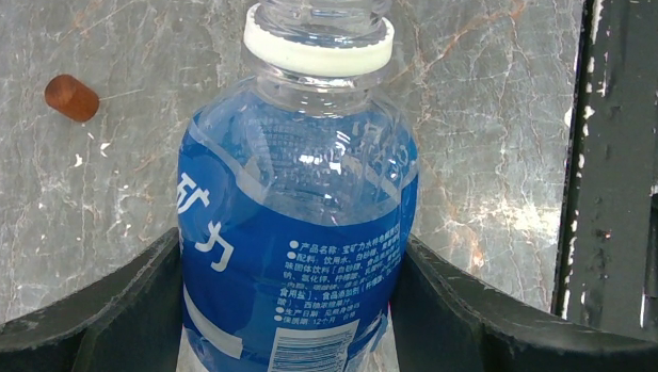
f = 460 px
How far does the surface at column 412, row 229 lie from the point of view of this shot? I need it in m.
Its depth is about 0.298 m.
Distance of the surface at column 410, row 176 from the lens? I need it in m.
About 0.115 m.
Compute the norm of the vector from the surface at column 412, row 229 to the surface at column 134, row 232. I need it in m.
It comes to 0.198 m.
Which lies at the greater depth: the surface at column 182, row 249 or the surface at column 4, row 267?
The surface at column 4, row 267 is deeper.
